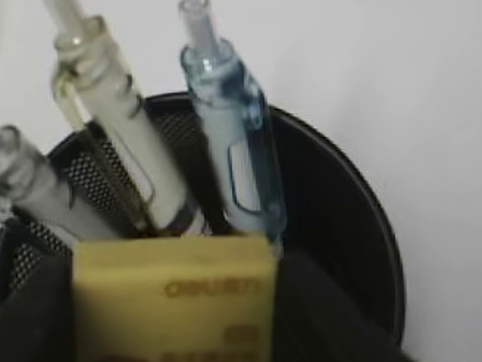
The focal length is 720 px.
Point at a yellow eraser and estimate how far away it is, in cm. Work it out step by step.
Pixel: (178, 350)
Endpoints: (75, 347), (271, 347)
Apparent size = 271 - 75 = 196 px
Physical size ~ 3.1 cm
Depth = focal length * physical size / apparent size = 720 * 3.1 / 196 = 11.4 cm
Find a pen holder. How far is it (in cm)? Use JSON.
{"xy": [357, 231], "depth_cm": 15.5}
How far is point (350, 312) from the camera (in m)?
0.099
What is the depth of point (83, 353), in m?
0.113
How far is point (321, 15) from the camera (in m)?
0.248
